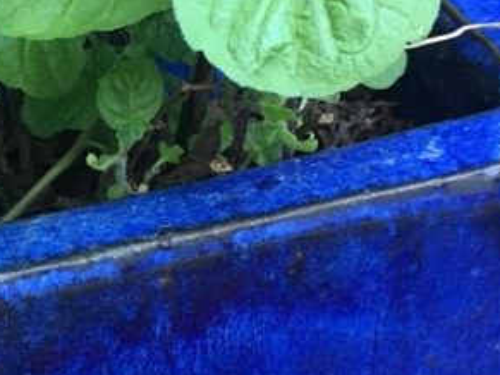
1. Estimate how far from the lens the plant stem located at [48, 178] is.
about 553 mm
